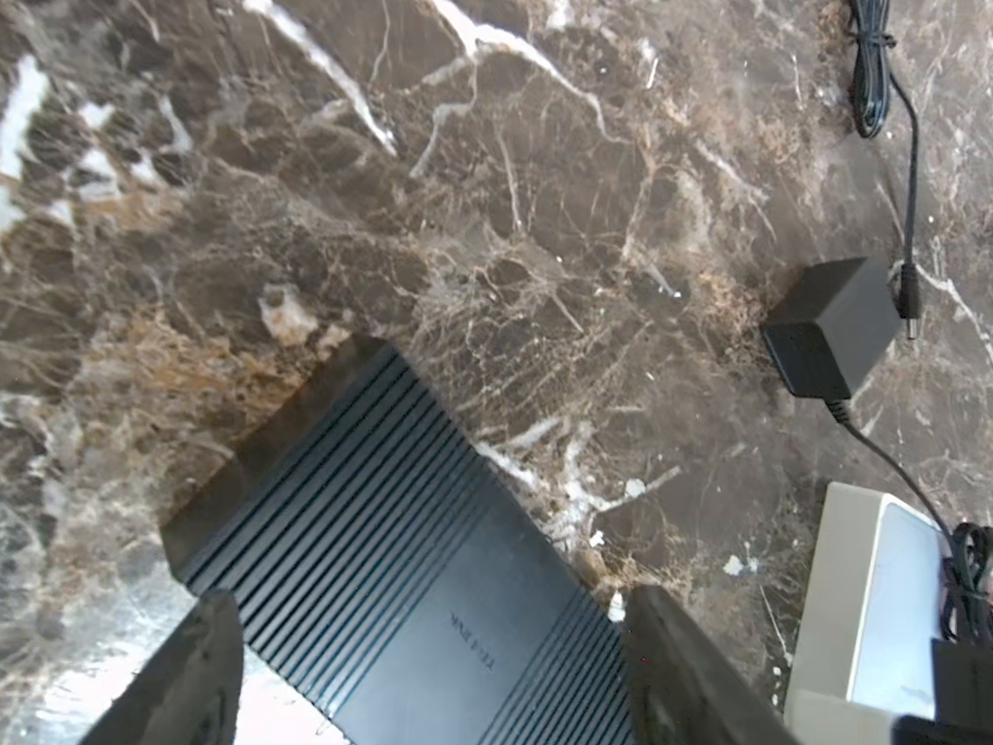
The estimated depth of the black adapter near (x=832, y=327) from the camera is 22.9 centimeters.
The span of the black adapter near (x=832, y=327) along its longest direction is 6.0 centimeters.
